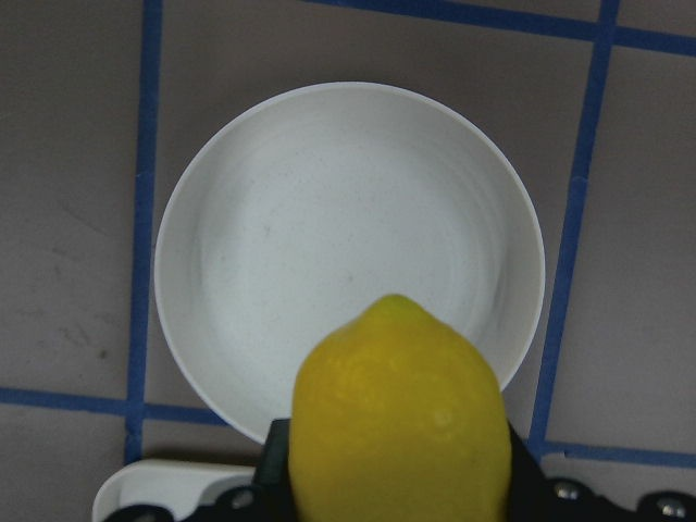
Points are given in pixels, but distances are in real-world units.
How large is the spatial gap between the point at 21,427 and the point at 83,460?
0.132ft

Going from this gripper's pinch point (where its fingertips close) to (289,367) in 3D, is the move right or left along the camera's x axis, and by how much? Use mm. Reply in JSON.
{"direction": "left", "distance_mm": 46}

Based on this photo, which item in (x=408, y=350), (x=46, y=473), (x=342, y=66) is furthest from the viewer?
(x=46, y=473)

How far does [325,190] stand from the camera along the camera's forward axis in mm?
273

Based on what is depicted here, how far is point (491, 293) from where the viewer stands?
0.282 m

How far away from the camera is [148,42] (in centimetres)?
26.1

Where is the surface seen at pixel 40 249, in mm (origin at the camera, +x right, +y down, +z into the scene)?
(-170, -6, 277)

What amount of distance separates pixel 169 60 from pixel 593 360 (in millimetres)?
290

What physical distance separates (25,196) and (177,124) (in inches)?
3.62

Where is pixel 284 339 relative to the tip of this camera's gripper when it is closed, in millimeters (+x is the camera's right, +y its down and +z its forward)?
(-49, -13, 126)

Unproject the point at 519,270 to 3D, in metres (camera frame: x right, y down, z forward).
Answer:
(0.091, 0.005, 0.272)

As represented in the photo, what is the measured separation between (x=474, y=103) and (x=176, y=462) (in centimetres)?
26.7

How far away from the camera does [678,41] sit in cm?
26.8

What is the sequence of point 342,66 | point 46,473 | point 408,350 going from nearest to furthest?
point 408,350
point 342,66
point 46,473

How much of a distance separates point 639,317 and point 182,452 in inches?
11.04

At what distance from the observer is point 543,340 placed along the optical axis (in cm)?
29.4

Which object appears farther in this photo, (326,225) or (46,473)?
(46,473)

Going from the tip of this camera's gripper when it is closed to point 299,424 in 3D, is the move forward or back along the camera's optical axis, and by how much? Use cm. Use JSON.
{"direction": "back", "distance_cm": 2.4}

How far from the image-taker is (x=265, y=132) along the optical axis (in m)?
0.255

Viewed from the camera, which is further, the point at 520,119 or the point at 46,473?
the point at 46,473

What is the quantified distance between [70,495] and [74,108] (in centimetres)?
22.5

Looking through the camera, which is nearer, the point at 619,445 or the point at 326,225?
the point at 326,225

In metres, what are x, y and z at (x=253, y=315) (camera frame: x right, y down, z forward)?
(-0.054, 0.031, 0.283)

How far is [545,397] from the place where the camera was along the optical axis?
0.300 meters

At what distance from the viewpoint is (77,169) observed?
27.1cm

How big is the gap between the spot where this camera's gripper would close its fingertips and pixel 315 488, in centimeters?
4.0

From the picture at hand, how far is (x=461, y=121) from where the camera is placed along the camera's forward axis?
0.809 feet
